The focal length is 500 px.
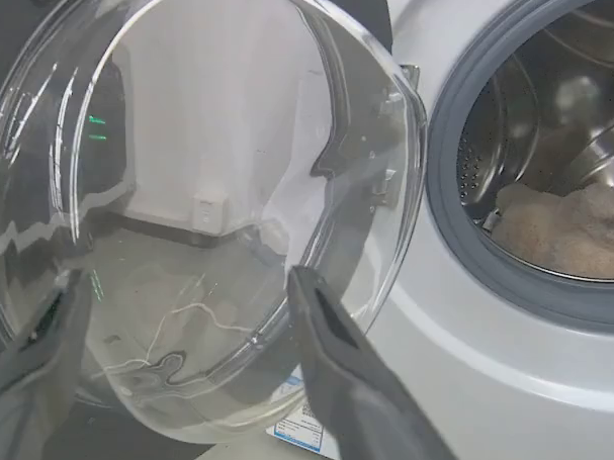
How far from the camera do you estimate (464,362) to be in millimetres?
585

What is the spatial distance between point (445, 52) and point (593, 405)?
1.268ft

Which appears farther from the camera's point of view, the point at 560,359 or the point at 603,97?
the point at 603,97

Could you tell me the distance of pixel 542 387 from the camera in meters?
0.58

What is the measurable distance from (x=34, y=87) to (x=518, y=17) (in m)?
0.42

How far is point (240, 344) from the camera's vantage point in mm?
300

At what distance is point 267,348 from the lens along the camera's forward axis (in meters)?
0.31

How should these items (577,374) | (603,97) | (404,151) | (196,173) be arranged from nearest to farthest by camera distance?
(196,173) → (404,151) → (577,374) → (603,97)

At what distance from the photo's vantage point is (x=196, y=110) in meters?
0.26

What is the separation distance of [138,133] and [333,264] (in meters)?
0.16

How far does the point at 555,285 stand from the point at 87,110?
530 mm

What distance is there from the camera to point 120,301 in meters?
0.24

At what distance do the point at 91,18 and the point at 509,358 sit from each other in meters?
0.54

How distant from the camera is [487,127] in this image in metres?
0.86

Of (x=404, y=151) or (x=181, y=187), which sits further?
(x=404, y=151)

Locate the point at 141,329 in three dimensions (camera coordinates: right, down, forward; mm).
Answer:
(-86, 53, 247)

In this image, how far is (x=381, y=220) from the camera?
347mm

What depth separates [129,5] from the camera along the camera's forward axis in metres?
0.23

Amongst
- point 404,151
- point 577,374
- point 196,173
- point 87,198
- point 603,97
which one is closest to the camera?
point 87,198

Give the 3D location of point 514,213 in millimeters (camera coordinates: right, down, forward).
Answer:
(292, -22, 790)

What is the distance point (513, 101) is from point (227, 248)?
69.7 centimetres

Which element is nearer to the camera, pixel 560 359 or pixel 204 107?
pixel 204 107

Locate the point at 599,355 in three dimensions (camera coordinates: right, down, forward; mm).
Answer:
(289, 127, 555)
